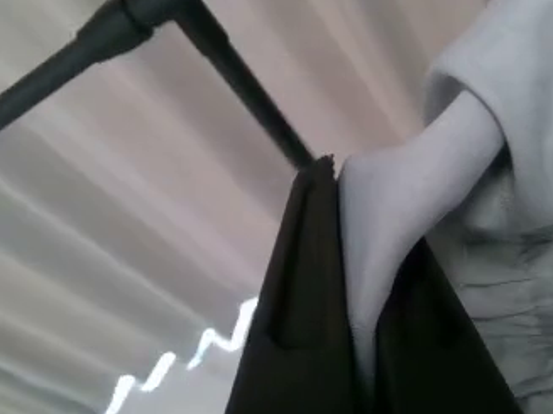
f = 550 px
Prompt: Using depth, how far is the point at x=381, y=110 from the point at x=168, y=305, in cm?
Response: 82.7 centimetres.

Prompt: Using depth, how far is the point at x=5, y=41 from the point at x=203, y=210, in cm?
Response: 59.2 centimetres.

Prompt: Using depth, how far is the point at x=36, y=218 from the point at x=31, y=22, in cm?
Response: 49.8 centimetres.

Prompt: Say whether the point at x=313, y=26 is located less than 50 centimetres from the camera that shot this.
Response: No.

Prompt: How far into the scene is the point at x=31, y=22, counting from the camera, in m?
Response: 1.023 metres.

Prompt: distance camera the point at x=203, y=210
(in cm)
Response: 141.4 centimetres.

